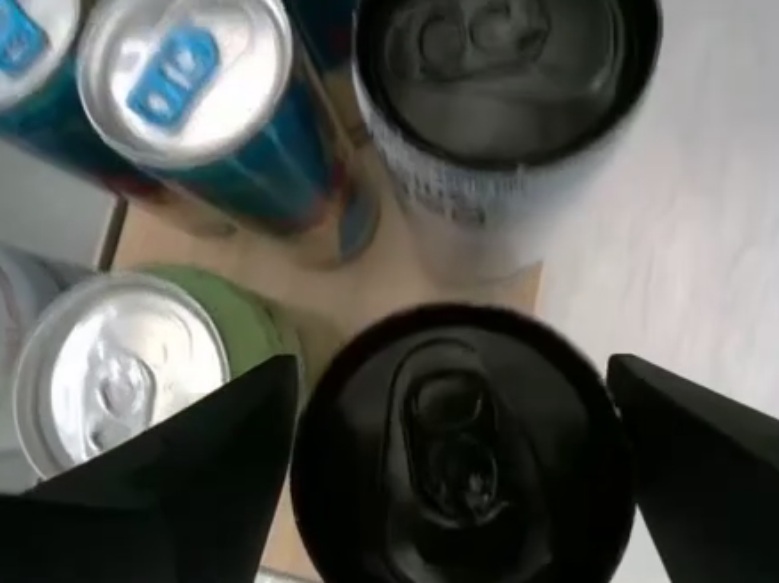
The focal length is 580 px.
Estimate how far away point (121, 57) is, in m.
0.13
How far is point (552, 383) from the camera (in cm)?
8.5
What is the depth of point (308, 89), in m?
0.14
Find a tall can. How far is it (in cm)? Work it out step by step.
Location: (507, 39)
Edge pixels: (365, 117), (628, 117)
Size in the image = 628 - 365 = 263 px
Physical size: about 4.5 cm
Depth = focal length * physical size / size in the image = 580 * 4.5 / 263 = 9.9 cm
